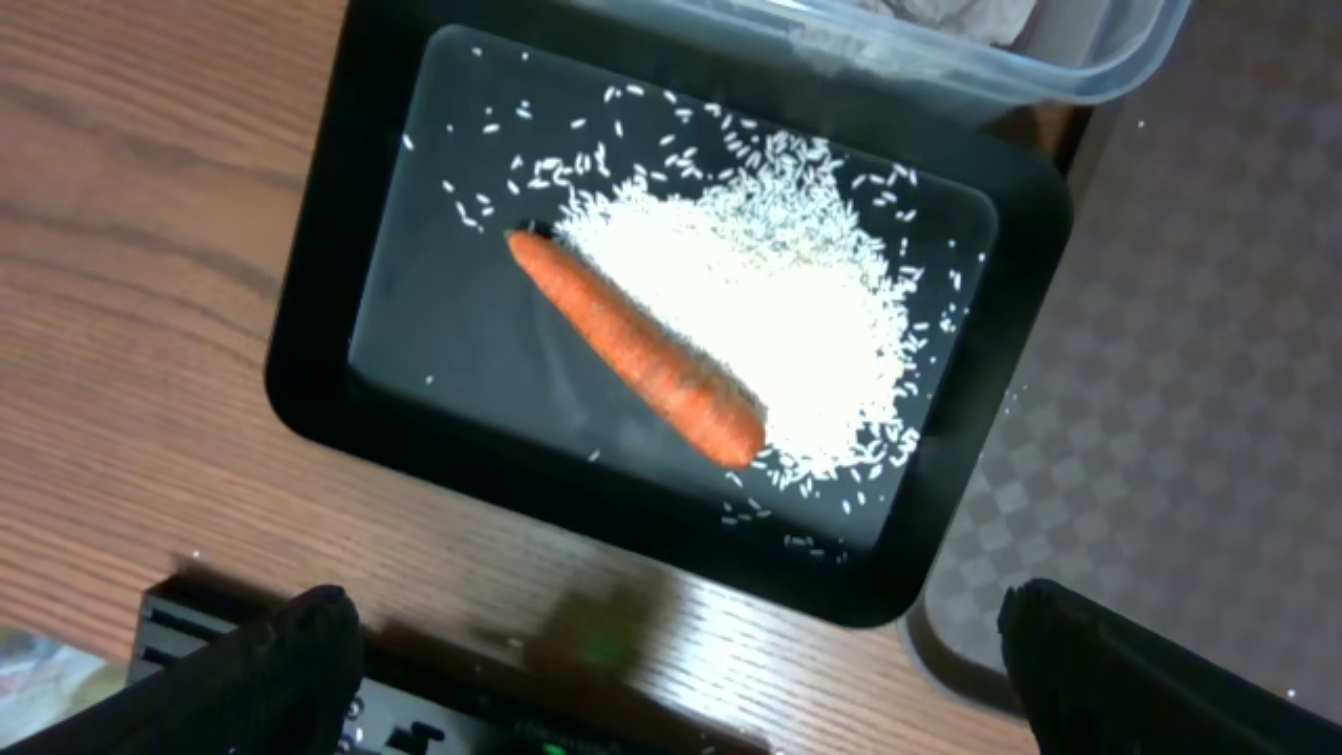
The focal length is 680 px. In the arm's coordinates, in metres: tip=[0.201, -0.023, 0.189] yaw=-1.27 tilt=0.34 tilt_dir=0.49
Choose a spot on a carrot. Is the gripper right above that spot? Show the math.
Carrot: at (693, 395)
Where the gripper would land: (704, 413)
Offset right in the picture ≈ -0.004 m
Offset up in the picture ≈ 0.008 m
Picture right, in the arm's axes = (cos(yaw), sin(yaw)) = (cos(-1.27), sin(-1.27)) = (0.296, -0.955)
Picture up, in the arm's axes = (-sin(yaw), cos(yaw)) = (0.955, 0.296)
Move = offset right × picture right + offset up × picture up = -0.004 × (0.296, -0.955) + 0.008 × (0.955, 0.296) = (0.006, 0.006) m
Goal = tip + move = (0.201, -0.023) + (0.006, 0.006) = (0.207, -0.017) m
Length of the move = √(0.006² + 0.006²) = 0.008 m
Lined up (within 0.02 m)? 0.008 < 0.02, so yes
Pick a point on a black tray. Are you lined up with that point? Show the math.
Black tray: at (491, 428)
Where the gripper would land: (704, 413)
Offset right in the picture ≈ -0.094 m
Offset up in the picture ≈ -0.014 m
Picture right, in the arm's axes = (cos(yaw), sin(yaw)) = (cos(-1.27), sin(-1.27)) = (0.296, -0.955)
Picture up, in the arm's axes = (-sin(yaw), cos(yaw)) = (0.955, 0.296)
Move = offset right × picture right + offset up × picture up = -0.094 × (0.296, -0.955) + (-0.014) × (0.955, 0.296) = (-0.041, 0.086) m
Goal = tip + move = (0.201, -0.023) + (-0.041, 0.086) = (0.160, 0.063) m
Length of the move = √((-0.041)² + 0.086²) = 0.095 m
Lined up (within 0.02 m)? 0.095 ≥ 0.02, so no
